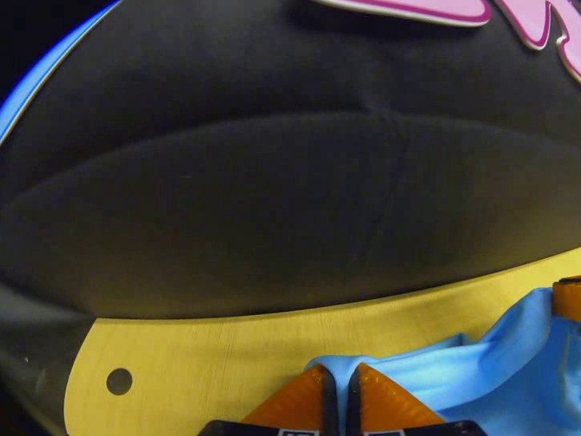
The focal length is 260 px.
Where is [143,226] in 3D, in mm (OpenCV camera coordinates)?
(-115, 3, 175)

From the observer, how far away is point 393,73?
112mm

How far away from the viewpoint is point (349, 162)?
15.0 cm

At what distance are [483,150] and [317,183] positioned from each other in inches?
4.83

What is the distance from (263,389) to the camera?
208 mm

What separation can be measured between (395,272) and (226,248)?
16.7 centimetres

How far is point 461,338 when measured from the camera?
20.0 centimetres

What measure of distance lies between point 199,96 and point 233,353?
0.284m

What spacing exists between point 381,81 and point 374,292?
245 millimetres

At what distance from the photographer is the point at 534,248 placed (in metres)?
0.233

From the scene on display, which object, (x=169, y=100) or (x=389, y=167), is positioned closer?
(x=169, y=100)

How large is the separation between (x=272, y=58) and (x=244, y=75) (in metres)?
0.017

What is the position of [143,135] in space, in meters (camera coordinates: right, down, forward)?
(-0.091, -0.058, 0.130)

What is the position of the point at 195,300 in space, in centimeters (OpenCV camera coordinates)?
(-10.8, 9.7, 25.6)

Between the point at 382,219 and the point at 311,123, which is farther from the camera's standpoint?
the point at 382,219

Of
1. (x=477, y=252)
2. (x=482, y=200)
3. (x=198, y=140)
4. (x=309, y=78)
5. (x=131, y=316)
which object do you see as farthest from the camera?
(x=131, y=316)

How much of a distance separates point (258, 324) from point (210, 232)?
0.171 meters

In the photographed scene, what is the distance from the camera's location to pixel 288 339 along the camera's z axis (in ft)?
0.859

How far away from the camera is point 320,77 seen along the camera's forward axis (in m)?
0.116

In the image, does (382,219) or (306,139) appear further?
(382,219)

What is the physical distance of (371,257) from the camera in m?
0.216

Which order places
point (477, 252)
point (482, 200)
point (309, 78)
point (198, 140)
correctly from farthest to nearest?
point (477, 252) > point (482, 200) > point (198, 140) > point (309, 78)

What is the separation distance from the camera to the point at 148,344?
279mm
